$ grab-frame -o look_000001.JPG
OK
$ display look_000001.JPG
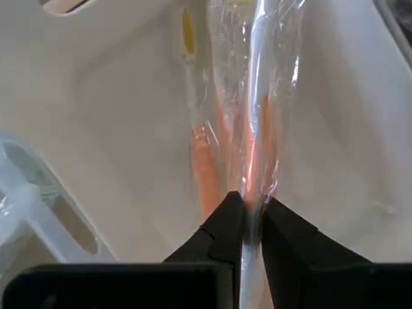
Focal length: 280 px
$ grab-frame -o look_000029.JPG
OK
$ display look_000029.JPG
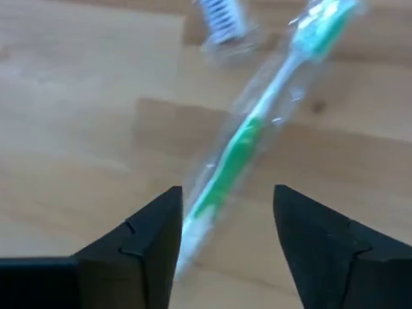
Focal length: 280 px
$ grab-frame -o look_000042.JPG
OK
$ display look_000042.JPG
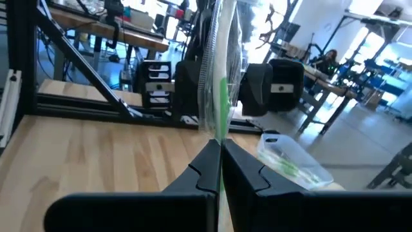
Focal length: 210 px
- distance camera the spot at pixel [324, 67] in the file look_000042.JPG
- 365.4 cm
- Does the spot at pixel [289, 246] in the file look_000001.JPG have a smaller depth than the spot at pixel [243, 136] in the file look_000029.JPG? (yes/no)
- yes
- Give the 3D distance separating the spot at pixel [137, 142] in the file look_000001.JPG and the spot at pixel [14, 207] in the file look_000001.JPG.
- 6.9 cm
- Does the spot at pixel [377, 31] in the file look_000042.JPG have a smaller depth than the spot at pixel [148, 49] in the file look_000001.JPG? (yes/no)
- no
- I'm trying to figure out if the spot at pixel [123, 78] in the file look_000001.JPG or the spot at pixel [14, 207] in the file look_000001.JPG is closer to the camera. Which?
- the spot at pixel [14, 207] in the file look_000001.JPG
